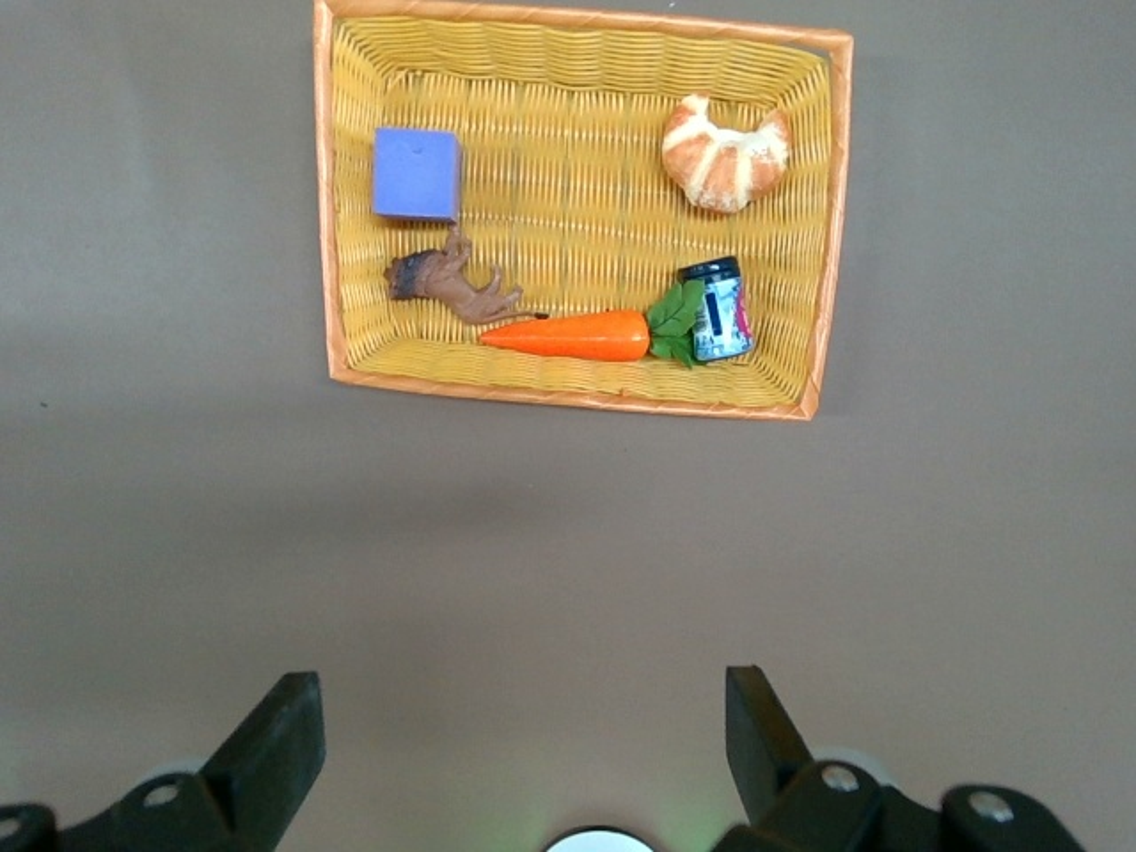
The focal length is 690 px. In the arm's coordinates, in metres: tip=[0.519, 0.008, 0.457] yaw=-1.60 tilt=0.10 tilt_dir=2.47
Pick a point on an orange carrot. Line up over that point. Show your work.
Orange carrot: pixel (613, 336)
Where the gripper would land: (582, 406)
Offset right in the image: about 0.025 m
Offset up in the image: about 0.056 m
Image right, in the arm's axes = (cos(yaw), sin(yaw)) = (cos(-1.60), sin(-1.60)) = (-0.029, -1.000)
Image up, in the arm's axes = (-sin(yaw), cos(yaw)) = (1.000, -0.029)
Move = offset right * image right + offset up * image up = 0.025 * (-0.029, -1.000) + 0.056 * (1.000, -0.029) = (0.055, -0.027) m
Target = tip + move = (0.519, 0.008) + (0.055, -0.027) = (0.574, -0.019) m
Distance to move = sqrt(0.055^2 + (-0.027)^2) = 0.061 m
Lined up to begin with (within 0.02 m)? 0.061 >= 0.02, so no
